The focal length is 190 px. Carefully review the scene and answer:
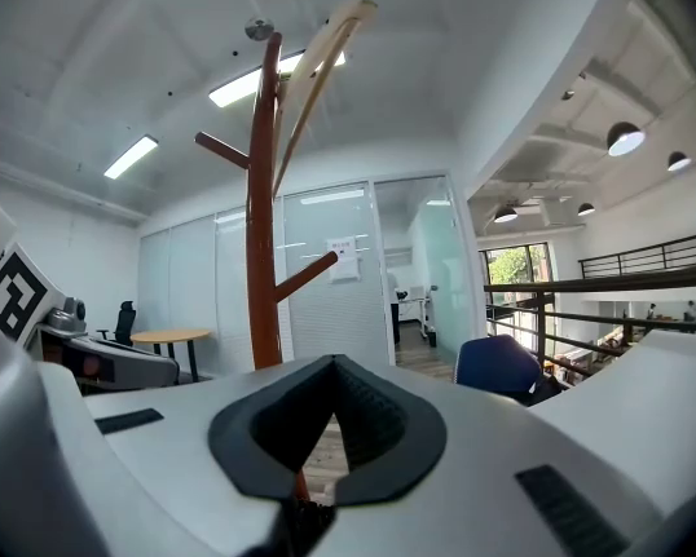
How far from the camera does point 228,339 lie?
2298mm

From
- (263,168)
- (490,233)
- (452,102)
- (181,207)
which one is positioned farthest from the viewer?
(490,233)

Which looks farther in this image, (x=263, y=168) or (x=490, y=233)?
(x=490, y=233)

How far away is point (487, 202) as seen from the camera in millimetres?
3988

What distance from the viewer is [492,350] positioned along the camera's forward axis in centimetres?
78.2

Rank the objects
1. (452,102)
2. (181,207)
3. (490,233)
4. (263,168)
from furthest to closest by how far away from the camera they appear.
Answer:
1. (490,233)
2. (181,207)
3. (452,102)
4. (263,168)

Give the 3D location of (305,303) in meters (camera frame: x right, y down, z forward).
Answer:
(-0.473, 0.282, 2.178)

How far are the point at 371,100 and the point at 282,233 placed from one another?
2144mm

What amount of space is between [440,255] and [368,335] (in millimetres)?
1468

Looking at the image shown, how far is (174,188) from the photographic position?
2.584 m

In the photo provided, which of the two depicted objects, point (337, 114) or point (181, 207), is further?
point (181, 207)

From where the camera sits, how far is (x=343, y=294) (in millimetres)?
2143

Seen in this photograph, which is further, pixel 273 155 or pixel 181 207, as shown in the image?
pixel 181 207

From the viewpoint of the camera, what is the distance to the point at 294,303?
2.190m

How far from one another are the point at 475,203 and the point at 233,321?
5.398 metres

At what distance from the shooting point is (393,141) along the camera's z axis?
2142 mm

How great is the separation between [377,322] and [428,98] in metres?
3.014

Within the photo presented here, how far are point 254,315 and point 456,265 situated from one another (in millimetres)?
2451

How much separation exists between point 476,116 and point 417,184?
1018 millimetres

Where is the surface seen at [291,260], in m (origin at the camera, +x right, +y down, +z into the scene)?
(-0.657, -0.208, 2.217)

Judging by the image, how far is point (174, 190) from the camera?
8.471 feet

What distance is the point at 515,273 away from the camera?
4709 mm

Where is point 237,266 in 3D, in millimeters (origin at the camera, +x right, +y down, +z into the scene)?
(-1443, -136, 2328)
